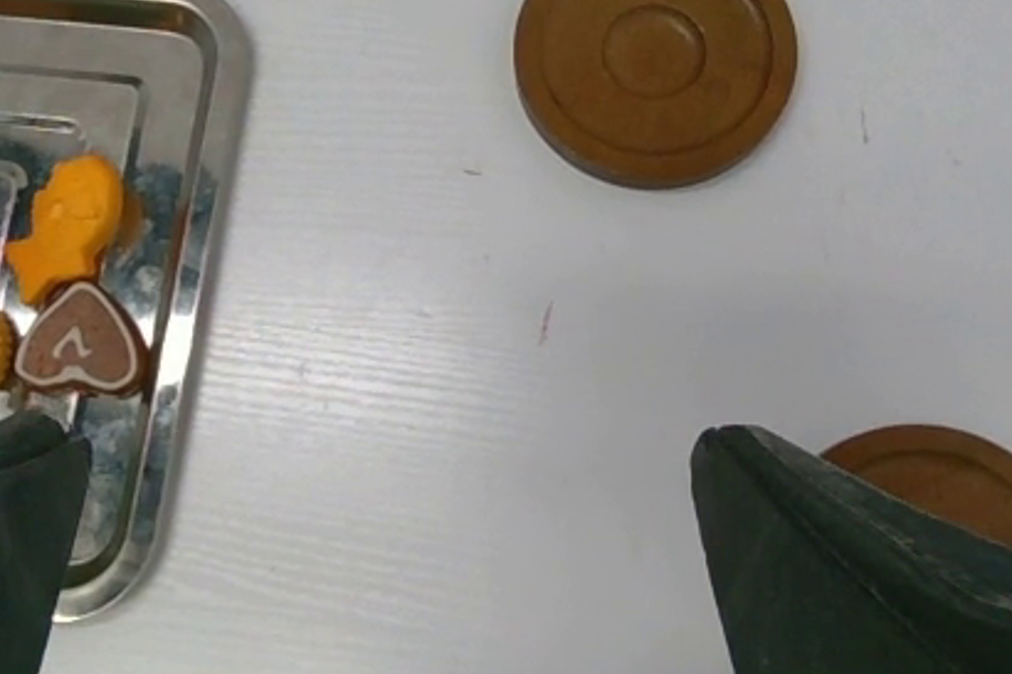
The orange fish-shaped sweet — how long is it? Reply in plain English.

Measured along its longest side, the orange fish-shaped sweet is about 0.064 meters.

How far from the camera would you say the orange fish-shaped sweet is? Reply in plain English.

The orange fish-shaped sweet has a depth from the camera of 0.412 meters.

